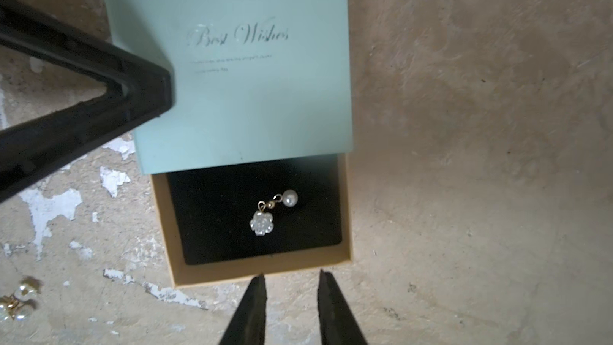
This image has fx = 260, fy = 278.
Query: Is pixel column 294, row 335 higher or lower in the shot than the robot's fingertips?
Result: lower
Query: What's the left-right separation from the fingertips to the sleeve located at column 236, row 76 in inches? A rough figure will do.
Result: 1 inch left
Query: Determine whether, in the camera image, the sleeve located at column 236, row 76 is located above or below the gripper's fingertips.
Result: above
